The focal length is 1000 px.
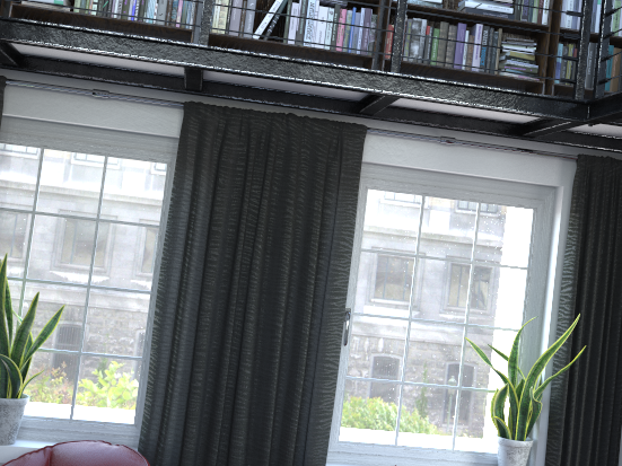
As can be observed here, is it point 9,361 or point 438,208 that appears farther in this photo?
point 438,208

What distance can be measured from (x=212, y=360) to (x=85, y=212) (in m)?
1.01

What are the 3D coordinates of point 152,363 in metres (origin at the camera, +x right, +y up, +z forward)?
(-0.78, -0.65, 5.08)

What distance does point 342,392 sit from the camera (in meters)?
5.37

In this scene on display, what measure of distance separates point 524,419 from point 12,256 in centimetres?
278

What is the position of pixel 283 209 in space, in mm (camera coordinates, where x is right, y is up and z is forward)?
(-135, 122, 5083)

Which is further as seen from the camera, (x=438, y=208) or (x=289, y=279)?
(x=438, y=208)

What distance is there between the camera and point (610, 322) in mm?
5271

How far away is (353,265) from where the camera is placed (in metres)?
5.36

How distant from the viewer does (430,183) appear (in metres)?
5.42

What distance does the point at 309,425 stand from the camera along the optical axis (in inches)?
201

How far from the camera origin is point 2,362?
16.4 feet

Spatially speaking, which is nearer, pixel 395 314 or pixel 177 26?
pixel 177 26

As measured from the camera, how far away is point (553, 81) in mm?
5063

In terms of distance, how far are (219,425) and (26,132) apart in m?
1.78

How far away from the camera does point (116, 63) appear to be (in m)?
4.91

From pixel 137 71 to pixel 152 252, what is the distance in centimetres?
94

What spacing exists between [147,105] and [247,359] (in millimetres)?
1379

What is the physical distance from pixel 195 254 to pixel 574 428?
2.19 metres

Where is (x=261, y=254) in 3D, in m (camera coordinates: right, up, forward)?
(-0.25, -0.11, 5.07)

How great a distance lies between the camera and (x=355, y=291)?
5.38m
